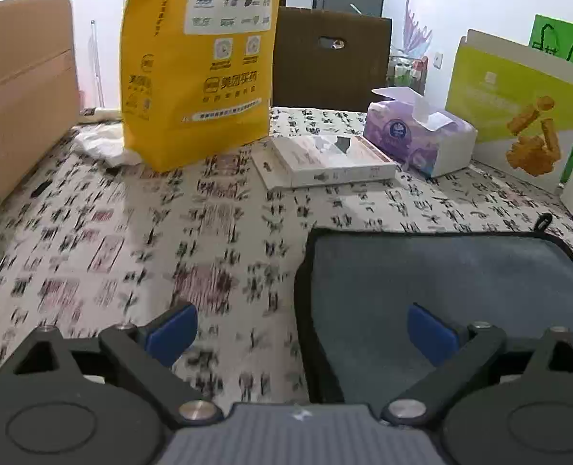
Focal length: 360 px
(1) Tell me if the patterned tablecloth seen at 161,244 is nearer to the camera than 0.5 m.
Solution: yes
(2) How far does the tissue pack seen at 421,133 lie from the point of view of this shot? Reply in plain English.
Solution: Measured from the camera, the tissue pack seen at 421,133 is 0.409 m away.
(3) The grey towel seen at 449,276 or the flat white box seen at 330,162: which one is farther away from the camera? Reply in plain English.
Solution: Between the grey towel seen at 449,276 and the flat white box seen at 330,162, the object deeper in the scene is the flat white box.
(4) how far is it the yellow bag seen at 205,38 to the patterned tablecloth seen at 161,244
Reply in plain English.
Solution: The 3D distance between the yellow bag seen at 205,38 and the patterned tablecloth seen at 161,244 comes to 0.206 m.
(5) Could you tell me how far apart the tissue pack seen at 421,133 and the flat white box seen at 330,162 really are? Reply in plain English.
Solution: The tissue pack seen at 421,133 and the flat white box seen at 330,162 are 0.127 m apart.
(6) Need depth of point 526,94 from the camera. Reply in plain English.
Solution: The depth of point 526,94 is 0.390 m.
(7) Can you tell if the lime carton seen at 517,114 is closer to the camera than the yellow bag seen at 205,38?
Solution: no
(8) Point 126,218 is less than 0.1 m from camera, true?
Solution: no
